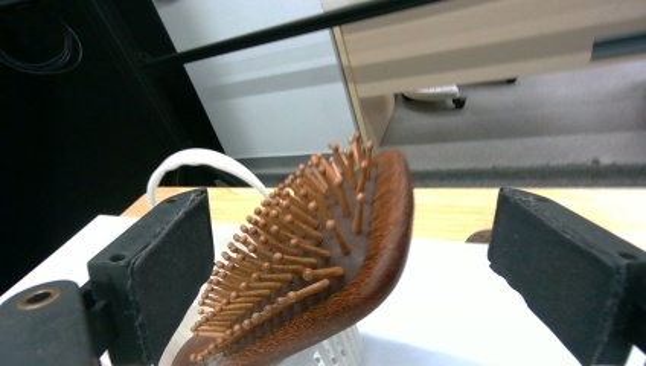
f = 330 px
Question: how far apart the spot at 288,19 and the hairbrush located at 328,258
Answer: 130.2 cm.

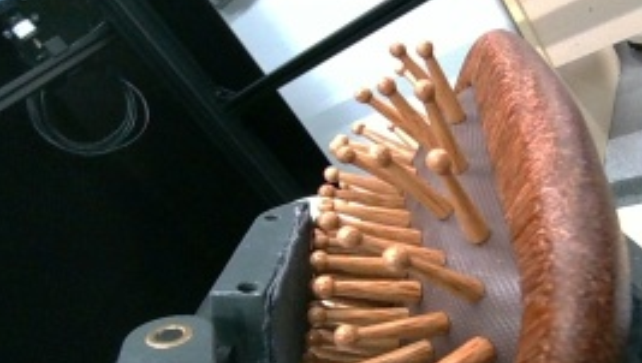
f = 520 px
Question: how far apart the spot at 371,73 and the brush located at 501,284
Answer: 144.5 cm.

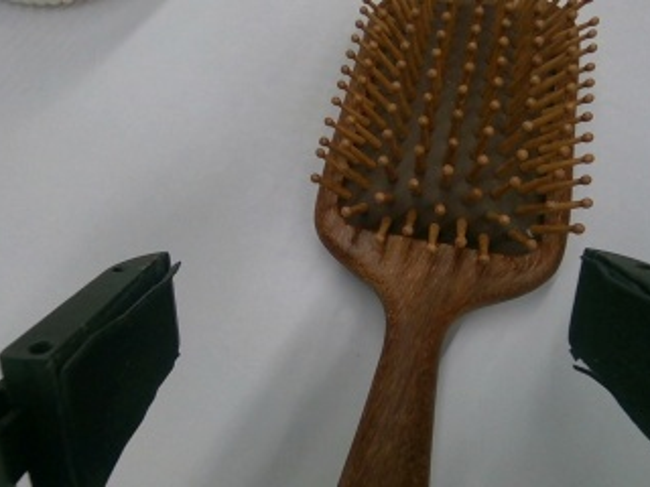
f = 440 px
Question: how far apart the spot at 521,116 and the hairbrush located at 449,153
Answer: 2.9 cm.

